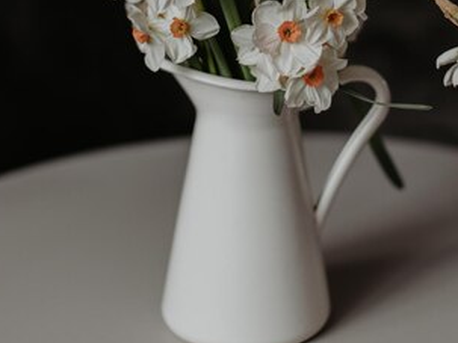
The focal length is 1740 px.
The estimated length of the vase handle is 0.12 m.
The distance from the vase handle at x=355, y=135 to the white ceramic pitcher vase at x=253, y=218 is 0.11 m.
